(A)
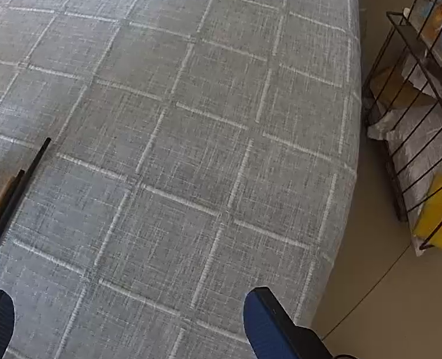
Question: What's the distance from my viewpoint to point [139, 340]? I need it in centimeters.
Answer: ~21.2 centimeters

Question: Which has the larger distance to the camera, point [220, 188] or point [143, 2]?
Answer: point [143, 2]

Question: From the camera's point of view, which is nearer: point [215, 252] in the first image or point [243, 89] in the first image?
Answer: point [215, 252] in the first image

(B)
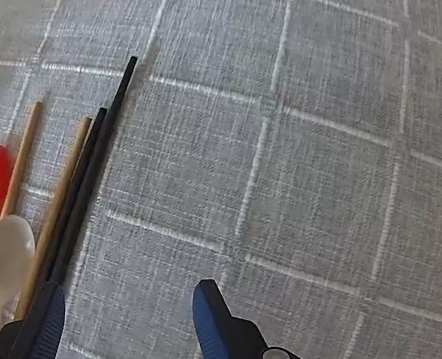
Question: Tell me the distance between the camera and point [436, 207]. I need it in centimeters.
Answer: ~16.2 centimeters

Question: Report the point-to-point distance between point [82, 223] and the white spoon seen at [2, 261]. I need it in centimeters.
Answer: ~5.1 centimeters

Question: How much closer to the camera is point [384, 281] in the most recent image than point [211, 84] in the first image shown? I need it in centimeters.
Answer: 13.3 centimeters

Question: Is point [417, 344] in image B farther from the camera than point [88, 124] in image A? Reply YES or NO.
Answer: NO

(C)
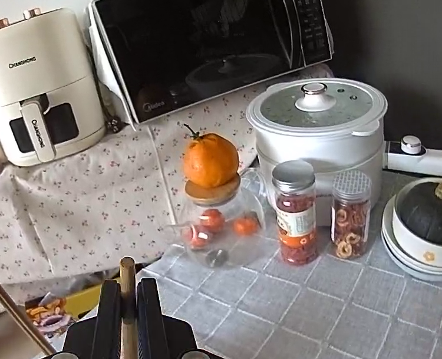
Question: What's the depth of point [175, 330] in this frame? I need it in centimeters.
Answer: ~9.3 centimeters

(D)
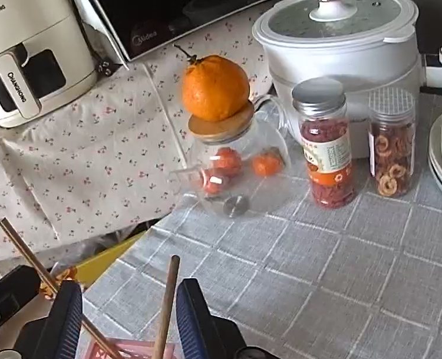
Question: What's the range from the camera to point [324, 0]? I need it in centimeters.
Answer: ~42.0 centimeters

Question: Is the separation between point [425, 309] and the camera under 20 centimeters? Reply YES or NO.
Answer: NO

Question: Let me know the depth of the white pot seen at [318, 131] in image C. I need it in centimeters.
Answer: ~48.5 centimeters

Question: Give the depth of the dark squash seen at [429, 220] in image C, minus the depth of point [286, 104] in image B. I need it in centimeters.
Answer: 24.0 centimeters

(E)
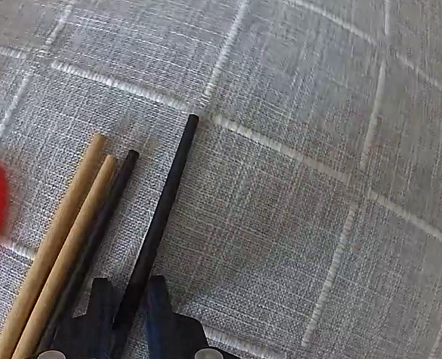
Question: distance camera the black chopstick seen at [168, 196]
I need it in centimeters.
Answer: ~12.7 centimeters

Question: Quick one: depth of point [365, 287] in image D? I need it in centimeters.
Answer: ~34.4 centimeters

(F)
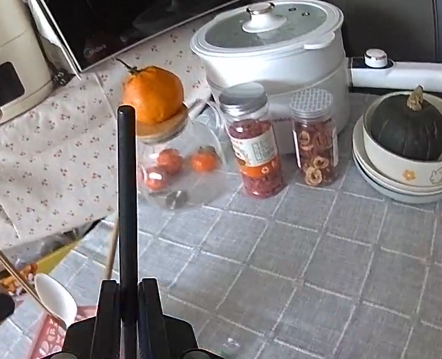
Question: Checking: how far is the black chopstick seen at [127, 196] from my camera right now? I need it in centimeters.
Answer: ~12.1 centimeters

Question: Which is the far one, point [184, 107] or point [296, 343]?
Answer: point [184, 107]

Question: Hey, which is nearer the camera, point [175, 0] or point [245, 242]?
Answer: point [245, 242]

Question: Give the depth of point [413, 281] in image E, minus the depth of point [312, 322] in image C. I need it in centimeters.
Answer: -30.2 centimeters

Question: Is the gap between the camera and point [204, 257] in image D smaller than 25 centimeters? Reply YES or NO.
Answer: NO

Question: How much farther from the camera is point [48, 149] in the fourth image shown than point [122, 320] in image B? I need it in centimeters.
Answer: 43.2 centimeters

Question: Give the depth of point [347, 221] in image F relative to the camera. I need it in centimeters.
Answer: ~43.2 centimeters

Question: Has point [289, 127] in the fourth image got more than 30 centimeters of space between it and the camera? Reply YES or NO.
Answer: YES

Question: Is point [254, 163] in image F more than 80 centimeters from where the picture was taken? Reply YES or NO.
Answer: NO

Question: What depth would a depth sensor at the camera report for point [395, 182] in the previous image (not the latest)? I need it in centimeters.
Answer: ~14.5 centimeters

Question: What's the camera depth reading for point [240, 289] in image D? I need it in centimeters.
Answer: ~39.0 centimeters

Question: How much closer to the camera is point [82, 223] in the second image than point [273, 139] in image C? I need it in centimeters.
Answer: 35.8 centimeters

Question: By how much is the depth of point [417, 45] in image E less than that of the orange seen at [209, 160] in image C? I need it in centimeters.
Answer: 32.8 centimeters

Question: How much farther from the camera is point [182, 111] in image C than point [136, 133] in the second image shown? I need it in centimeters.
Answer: 53.4 centimeters

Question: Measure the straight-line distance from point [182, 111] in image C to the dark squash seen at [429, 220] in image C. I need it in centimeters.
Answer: ~49.4 centimeters

